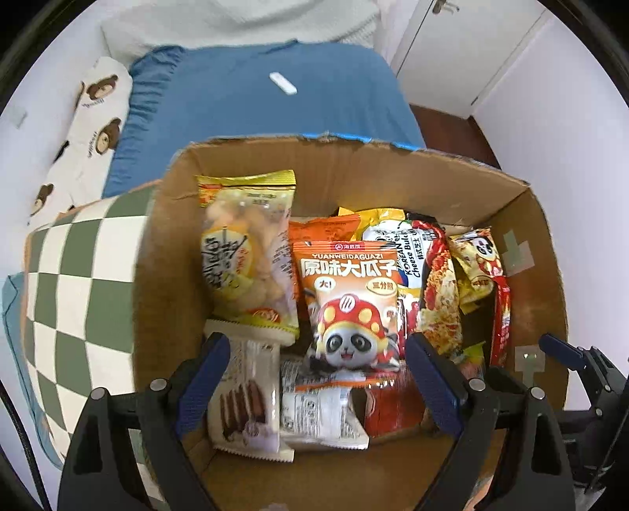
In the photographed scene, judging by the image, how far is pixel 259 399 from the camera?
157mm

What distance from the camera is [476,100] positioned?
1284mm

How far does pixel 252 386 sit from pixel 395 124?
0.901 metres

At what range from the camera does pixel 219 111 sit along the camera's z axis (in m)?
0.669

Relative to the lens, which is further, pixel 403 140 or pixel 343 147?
pixel 403 140

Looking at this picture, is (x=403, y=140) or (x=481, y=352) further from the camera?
(x=403, y=140)

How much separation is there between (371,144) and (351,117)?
719 millimetres

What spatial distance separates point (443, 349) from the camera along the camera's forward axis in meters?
0.183

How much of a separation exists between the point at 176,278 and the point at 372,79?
3.574 ft

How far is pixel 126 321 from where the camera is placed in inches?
7.34

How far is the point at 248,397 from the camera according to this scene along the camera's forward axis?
0.158 metres

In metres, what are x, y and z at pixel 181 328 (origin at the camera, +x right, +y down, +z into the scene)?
(-0.096, 0.044, 0.150)

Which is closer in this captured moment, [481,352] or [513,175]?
[481,352]

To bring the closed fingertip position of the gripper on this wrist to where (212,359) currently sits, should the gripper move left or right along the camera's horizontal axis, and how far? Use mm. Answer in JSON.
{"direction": "left", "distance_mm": 45}

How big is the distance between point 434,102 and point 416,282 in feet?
6.458

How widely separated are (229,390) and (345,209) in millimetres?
191

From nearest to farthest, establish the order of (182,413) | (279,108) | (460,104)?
(182,413)
(279,108)
(460,104)

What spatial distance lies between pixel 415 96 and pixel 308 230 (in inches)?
73.75

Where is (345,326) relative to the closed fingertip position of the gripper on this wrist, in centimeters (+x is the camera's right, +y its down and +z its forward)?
(2.0, 0.6, 2.6)

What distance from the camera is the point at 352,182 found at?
0.625 ft

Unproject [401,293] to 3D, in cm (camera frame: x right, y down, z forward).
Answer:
(7.0, 2.2, 18.7)

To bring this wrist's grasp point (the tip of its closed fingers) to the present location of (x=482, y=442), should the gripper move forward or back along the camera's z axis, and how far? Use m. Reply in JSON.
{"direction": "back", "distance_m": 0.088}

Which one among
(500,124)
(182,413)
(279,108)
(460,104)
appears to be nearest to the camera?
(182,413)

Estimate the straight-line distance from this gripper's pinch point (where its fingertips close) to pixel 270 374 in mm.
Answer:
64

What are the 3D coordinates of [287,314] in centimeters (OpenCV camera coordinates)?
(-2.0, 3.5, 17.1)

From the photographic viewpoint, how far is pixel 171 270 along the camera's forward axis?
0.142 m

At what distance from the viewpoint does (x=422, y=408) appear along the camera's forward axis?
17.3cm
